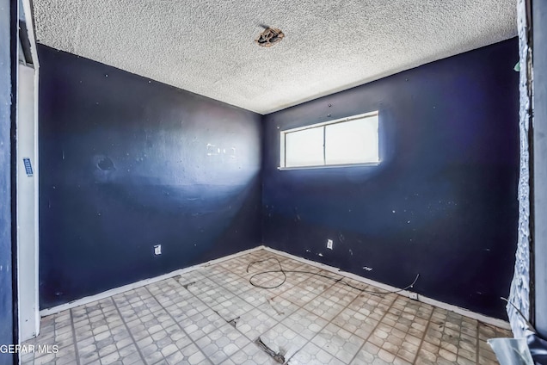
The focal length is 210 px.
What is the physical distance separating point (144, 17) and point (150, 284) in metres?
2.53

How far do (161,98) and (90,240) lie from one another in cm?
170

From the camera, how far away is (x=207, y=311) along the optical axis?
1905 mm

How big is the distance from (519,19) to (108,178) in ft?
9.55

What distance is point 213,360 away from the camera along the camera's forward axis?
1.38m

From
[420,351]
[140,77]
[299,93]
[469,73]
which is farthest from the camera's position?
[299,93]

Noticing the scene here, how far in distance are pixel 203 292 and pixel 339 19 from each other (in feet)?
8.94

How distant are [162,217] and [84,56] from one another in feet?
5.79

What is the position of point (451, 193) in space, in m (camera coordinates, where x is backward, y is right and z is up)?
(-1.96, 1.64, -0.10)

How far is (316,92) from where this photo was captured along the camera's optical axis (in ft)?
9.26

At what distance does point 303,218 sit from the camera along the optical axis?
10.3 feet

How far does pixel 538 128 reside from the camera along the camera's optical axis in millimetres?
525

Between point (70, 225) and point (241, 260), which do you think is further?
point (241, 260)

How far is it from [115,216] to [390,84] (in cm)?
327

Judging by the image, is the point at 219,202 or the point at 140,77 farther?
the point at 219,202

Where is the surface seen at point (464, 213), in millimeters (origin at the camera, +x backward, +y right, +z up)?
(-1896, 1706, -281)

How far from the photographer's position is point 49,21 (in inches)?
61.1

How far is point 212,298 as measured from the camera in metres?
2.11

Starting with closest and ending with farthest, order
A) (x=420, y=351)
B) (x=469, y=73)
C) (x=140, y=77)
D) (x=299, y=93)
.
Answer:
(x=420, y=351) < (x=469, y=73) < (x=140, y=77) < (x=299, y=93)

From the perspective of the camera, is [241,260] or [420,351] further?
[241,260]

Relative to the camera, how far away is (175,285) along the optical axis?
7.76ft

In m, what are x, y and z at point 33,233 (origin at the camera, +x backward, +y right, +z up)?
(-1.58, -1.79, -0.38)

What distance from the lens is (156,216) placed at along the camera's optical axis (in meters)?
2.50
